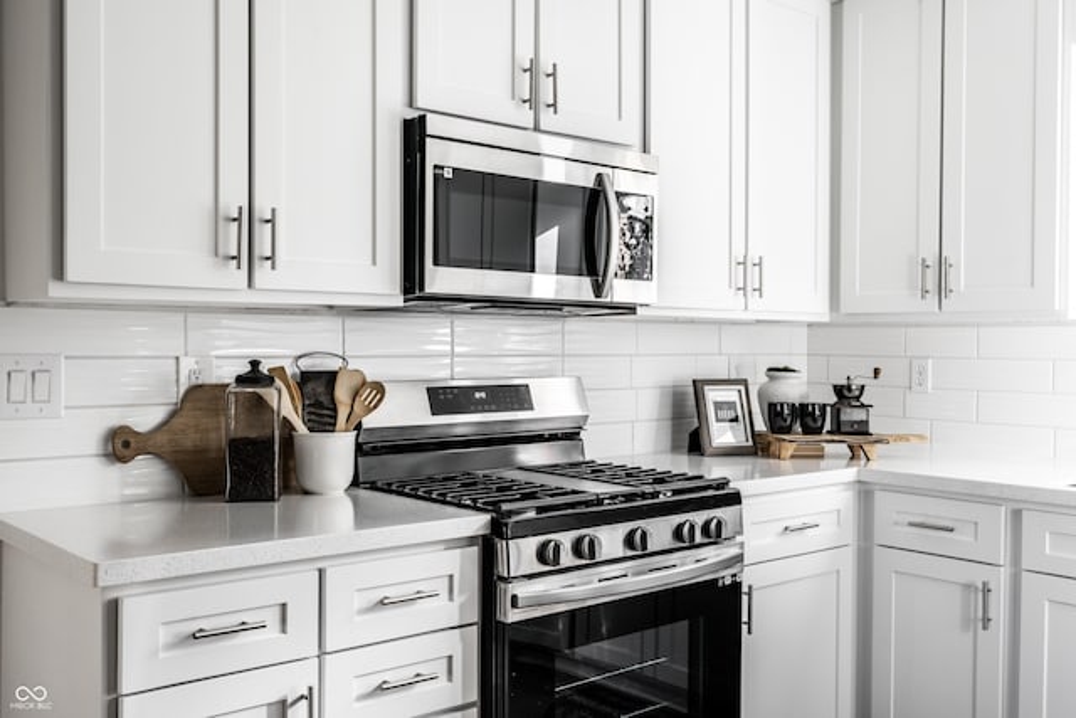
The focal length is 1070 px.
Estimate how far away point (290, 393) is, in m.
2.44
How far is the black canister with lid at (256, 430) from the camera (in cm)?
228.7
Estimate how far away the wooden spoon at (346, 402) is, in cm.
249.6
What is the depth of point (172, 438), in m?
2.39
